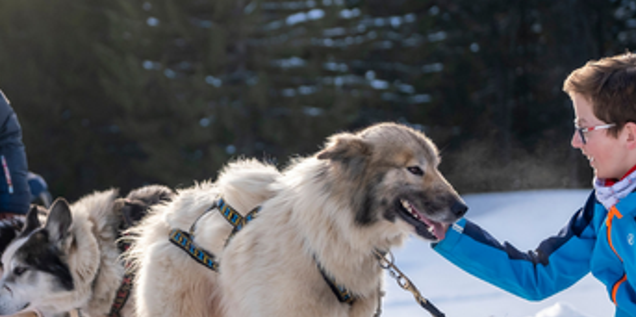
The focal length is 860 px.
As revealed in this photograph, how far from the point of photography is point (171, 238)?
3535mm

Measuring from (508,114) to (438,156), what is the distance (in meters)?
20.9

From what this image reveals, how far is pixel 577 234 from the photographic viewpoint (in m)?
3.37

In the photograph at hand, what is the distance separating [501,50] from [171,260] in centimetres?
2117

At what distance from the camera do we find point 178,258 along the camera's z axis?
11.4 feet

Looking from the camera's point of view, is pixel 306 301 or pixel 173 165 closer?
pixel 306 301

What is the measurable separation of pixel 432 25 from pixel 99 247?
18178mm

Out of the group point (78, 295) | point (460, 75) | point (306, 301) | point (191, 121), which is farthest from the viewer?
point (460, 75)

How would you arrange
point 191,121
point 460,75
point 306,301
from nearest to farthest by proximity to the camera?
1. point 306,301
2. point 191,121
3. point 460,75

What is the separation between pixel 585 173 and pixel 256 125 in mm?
8563

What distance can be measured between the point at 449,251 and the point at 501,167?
66.8ft

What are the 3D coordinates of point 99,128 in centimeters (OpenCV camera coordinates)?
(-570, -78, 2217)

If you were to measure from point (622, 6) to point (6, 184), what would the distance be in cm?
2200

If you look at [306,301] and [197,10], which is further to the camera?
[197,10]

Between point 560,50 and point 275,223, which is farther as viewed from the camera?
point 560,50

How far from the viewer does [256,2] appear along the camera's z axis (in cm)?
1929

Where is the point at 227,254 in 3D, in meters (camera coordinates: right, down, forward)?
(-0.35, 0.37, 3.26)

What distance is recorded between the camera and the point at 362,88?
2027cm

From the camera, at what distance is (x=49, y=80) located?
21177 mm

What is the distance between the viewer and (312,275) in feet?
9.99

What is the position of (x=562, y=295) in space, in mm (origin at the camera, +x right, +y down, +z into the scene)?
(3332, 1885, 12105)

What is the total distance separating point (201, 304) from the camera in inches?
137

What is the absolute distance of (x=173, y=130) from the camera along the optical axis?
19399mm
